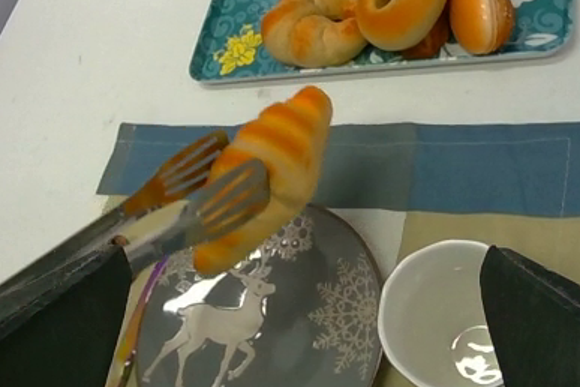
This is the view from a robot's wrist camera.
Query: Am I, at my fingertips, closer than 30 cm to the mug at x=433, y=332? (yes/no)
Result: Yes
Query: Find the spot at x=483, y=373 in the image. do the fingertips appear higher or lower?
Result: Higher
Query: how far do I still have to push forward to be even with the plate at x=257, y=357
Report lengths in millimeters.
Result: 110
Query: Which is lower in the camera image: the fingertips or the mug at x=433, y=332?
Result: The mug at x=433, y=332
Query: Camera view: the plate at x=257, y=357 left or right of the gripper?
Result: left
